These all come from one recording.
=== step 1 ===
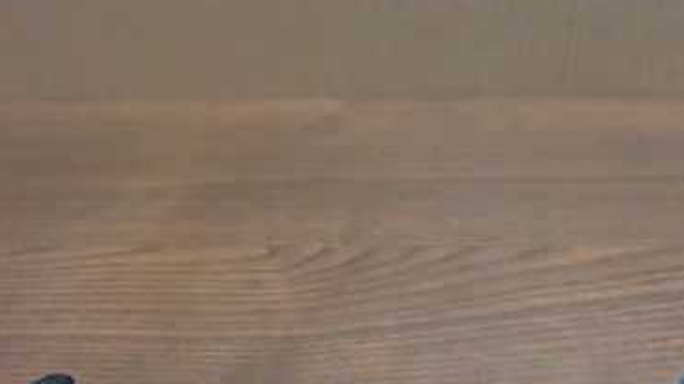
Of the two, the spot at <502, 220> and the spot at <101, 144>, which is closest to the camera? the spot at <502, 220>
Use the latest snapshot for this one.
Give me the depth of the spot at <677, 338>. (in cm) 31.1 centimeters
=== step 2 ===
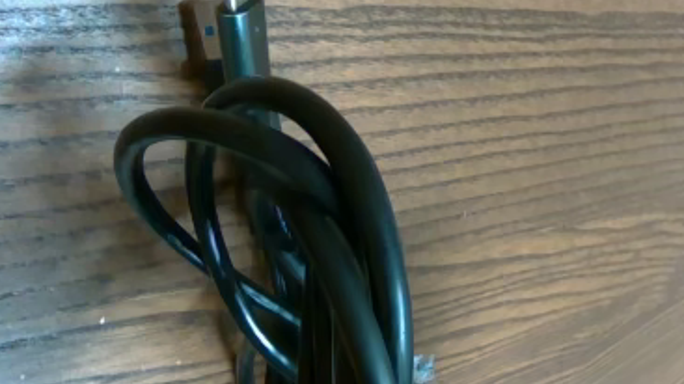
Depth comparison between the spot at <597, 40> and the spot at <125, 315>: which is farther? the spot at <597, 40>
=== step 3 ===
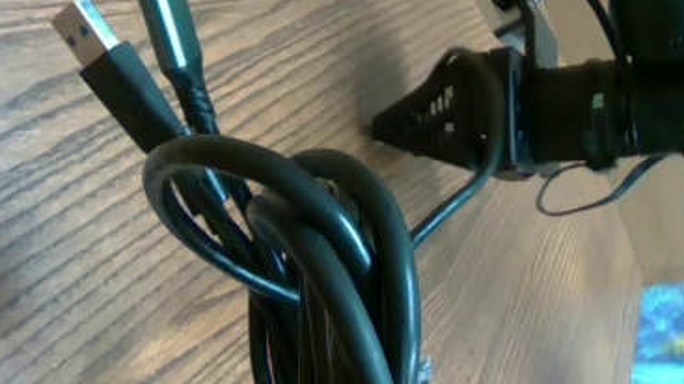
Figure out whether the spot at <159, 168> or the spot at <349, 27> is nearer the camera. the spot at <159, 168>
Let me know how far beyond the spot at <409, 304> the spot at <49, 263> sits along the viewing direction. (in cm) 12.5 centimeters
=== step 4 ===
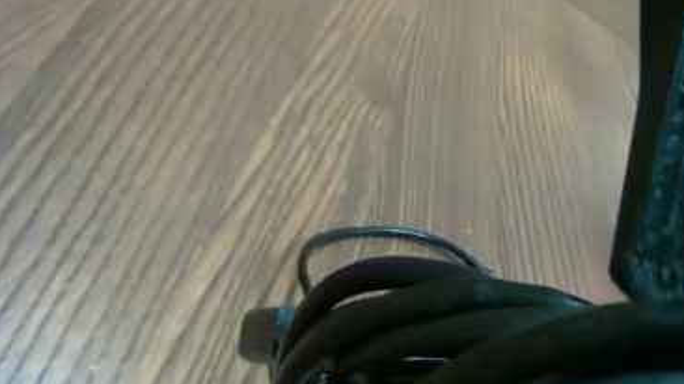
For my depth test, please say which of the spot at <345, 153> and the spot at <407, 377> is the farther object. the spot at <345, 153>
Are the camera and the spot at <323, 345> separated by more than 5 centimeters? yes
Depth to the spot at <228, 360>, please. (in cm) 24.5 centimeters
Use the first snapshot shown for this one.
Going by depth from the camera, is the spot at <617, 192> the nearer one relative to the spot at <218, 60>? yes
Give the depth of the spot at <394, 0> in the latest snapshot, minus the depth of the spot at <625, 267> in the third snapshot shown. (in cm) -35.0 centimeters
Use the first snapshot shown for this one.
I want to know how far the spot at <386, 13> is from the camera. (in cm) 56.9 centimeters
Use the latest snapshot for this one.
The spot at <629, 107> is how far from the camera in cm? 69.4 centimeters
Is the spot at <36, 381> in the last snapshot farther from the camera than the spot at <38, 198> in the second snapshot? yes
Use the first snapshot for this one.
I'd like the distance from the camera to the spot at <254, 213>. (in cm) 43.9 centimeters
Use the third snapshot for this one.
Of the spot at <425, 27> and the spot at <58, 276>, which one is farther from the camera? the spot at <425, 27>
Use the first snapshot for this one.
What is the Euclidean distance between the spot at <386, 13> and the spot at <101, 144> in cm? 28.3 centimeters
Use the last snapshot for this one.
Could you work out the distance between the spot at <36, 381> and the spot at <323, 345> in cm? 15.4 centimeters
